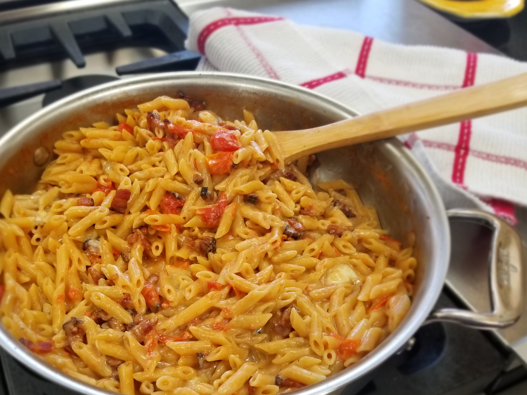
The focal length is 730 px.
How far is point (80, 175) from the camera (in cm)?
51.6
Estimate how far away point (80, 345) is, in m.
0.445
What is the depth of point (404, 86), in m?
0.642
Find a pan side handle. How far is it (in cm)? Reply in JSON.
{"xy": [497, 276], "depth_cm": 44.5}
